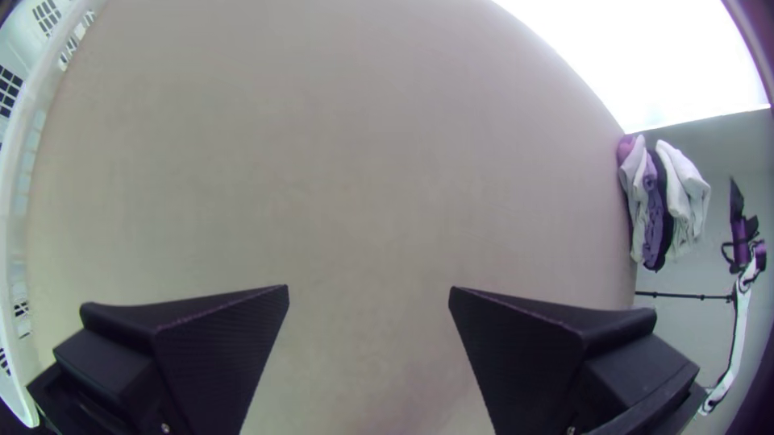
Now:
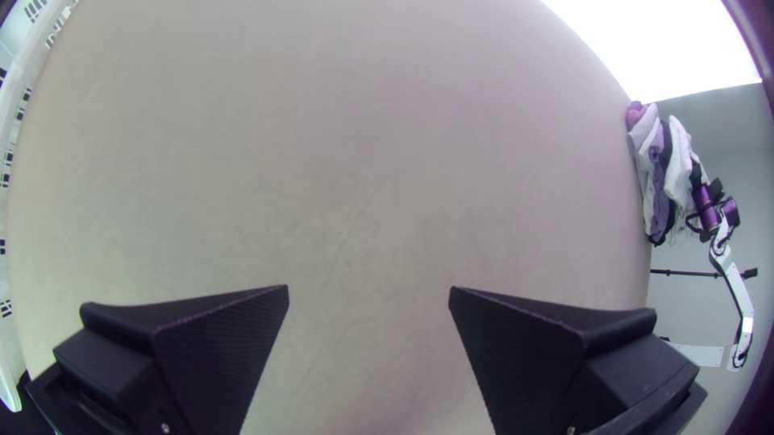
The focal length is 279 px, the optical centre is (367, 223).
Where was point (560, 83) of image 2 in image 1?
[554, 129]
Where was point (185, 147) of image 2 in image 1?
[218, 207]
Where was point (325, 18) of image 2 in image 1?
[343, 80]
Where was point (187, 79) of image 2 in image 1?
[215, 139]
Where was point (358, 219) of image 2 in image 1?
[368, 274]
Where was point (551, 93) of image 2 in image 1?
[545, 141]
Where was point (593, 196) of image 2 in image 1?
[577, 236]
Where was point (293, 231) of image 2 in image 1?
[315, 285]
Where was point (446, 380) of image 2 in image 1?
[435, 402]
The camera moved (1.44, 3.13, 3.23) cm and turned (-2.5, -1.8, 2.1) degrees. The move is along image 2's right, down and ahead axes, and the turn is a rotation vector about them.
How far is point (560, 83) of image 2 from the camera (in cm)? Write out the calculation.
Match in image 1: (554, 129)
Lens distortion: too large to triangulate
Depth ≈ 28.1 cm
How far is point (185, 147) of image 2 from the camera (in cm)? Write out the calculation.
Match in image 1: (218, 207)
Lens distortion: too large to triangulate
Depth ≈ 13.7 cm
